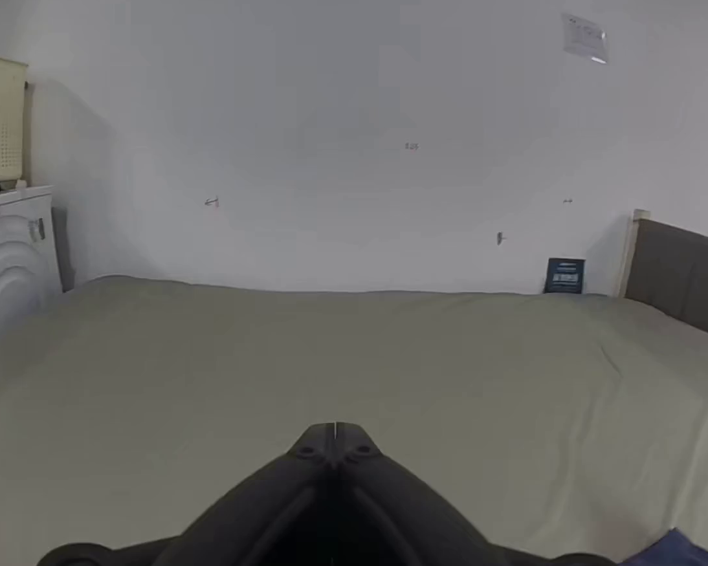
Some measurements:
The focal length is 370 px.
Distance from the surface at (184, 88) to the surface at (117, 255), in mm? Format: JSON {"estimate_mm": 645}
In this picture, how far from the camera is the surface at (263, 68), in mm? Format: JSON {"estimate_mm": 1004}
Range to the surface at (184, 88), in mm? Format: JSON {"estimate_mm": 1004}
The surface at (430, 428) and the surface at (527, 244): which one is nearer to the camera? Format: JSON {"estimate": "surface at (430, 428)"}
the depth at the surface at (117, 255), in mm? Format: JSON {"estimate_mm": 1162}
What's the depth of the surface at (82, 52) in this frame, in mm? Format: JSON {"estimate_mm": 914}
